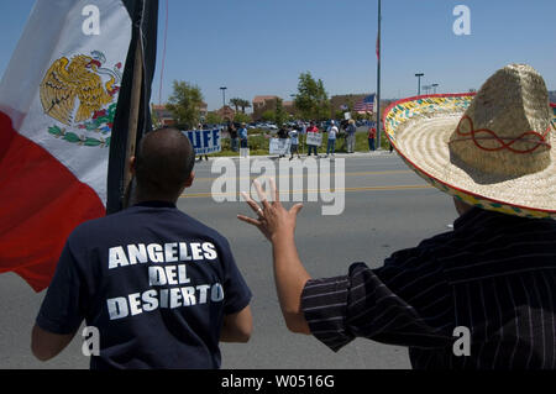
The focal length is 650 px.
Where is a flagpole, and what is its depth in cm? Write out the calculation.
Position in the image: (134, 119)
Edge pixels: (125, 206), (140, 37)
Span in pixels = √((140 - 125)² + (206 - 37)²) = 170 px
Physical span ≈ 64.3 cm
Distance from the camera = focal length · physical span / span in pixels = 650 · 64.3 / 170 = 245.9 cm
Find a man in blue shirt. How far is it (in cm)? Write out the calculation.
Position in the image: (147, 277)
Edge pixels: (117, 366), (187, 138)
Span in pixels = √((187 - 117)² + (366 - 138)²) = 239 px
Physical span ≈ 71.2 cm
Distance from the camera = focal length · physical span / span in pixels = 650 · 71.2 / 239 = 193.6 cm
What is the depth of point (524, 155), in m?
1.820
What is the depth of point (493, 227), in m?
1.764
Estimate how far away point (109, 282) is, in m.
1.887
